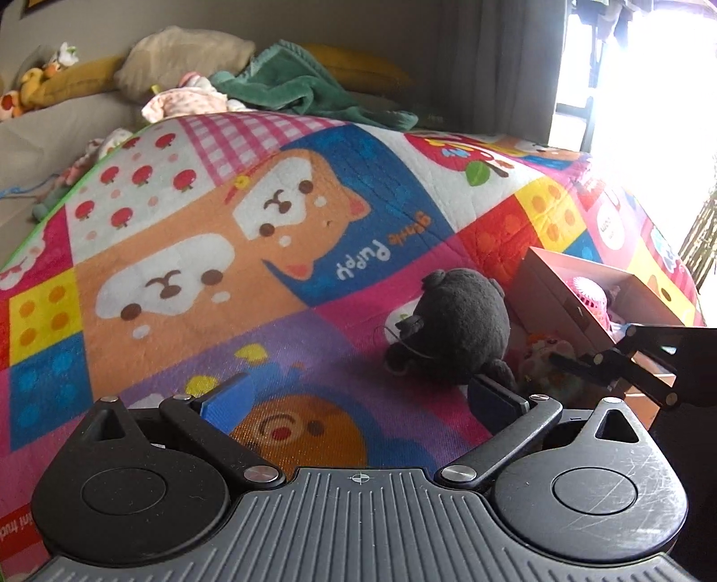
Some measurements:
- Quick sanity check: pixel (239, 136) more than 5.8 inches out from the camera? Write 1 for yes and 0 for no.
- 1
- Quick sanity check: pixel (143, 285) more than 20 inches out from the camera? Write 1 for yes and 0 for no.
- 0
- Quick sanity check: pixel (353, 195) more than 28 inches out from the camera? Write 1 for yes and 0 for no.
- 0
- Quick sanity check: pixel (487, 433) more than 10 inches out from the camera? Write 1 for yes and 0 for no.
- 0
